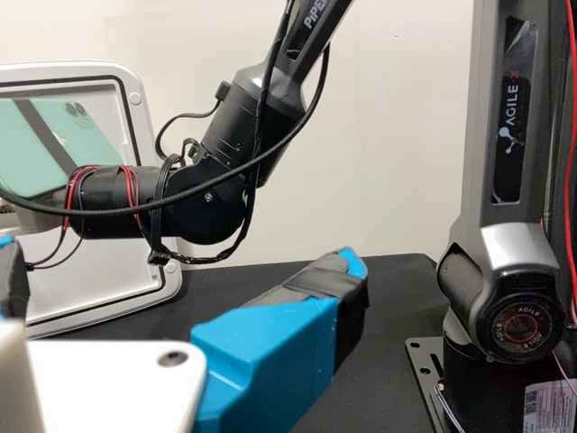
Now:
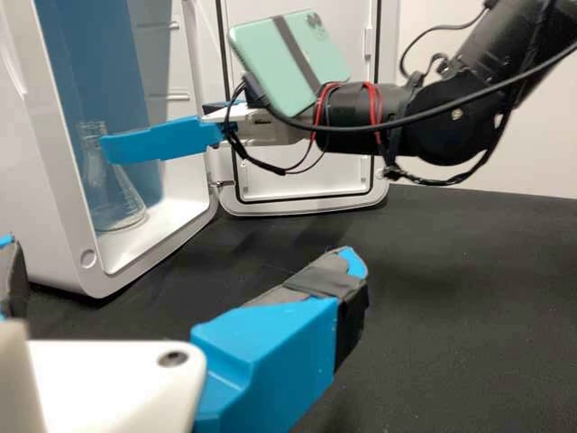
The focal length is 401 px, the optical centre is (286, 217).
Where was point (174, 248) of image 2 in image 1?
out of view
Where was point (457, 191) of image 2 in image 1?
[253, 268]
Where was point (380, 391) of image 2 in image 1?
out of view
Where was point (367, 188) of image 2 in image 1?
[160, 284]
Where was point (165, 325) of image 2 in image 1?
out of view
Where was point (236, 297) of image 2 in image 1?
out of view
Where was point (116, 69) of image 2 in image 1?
out of view
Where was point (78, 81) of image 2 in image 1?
out of view
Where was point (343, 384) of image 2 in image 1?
out of view
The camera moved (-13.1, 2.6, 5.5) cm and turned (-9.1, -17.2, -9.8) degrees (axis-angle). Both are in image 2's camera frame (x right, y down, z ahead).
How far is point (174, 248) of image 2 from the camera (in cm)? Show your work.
In image 1: out of view, so can't triangulate
Estimated depth ≈ 53.3 cm
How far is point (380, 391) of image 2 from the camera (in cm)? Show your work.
In image 1: out of view, so can't triangulate
Estimated depth ≈ 30.9 cm
